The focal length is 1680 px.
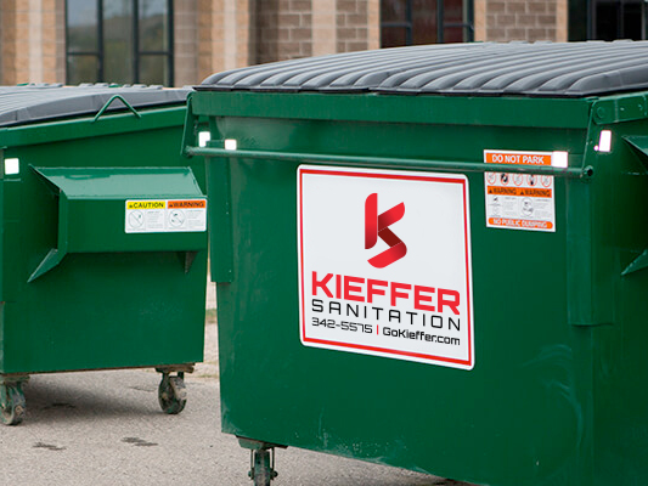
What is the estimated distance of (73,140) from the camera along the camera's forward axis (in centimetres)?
664

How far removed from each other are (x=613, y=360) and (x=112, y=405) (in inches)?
135

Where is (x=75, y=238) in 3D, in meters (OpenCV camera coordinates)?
(-0.96, -0.02, 6.46)

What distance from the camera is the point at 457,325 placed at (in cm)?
458

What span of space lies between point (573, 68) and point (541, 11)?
35.5 meters

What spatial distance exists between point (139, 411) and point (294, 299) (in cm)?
229

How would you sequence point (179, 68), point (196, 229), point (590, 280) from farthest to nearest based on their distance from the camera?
1. point (179, 68)
2. point (196, 229)
3. point (590, 280)

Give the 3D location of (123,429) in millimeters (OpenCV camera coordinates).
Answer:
(-797, 743, 6667)

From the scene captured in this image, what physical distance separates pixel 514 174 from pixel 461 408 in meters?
0.68

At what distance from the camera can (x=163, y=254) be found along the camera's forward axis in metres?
6.83

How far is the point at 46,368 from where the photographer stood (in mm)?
6714

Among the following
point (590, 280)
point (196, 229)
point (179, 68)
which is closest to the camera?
point (590, 280)

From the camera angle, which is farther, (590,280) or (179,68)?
(179,68)

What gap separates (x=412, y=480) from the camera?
565 cm

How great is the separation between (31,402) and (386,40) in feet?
101

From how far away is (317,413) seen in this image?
5016mm

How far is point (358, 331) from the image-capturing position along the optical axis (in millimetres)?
4840

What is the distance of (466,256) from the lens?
4524 millimetres

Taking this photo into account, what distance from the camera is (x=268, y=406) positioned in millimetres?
5169

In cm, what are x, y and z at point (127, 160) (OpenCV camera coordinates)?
(-80, -33, 679)

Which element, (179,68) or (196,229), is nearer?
(196,229)

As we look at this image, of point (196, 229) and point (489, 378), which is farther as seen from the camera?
point (196, 229)

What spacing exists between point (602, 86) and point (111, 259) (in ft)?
10.0
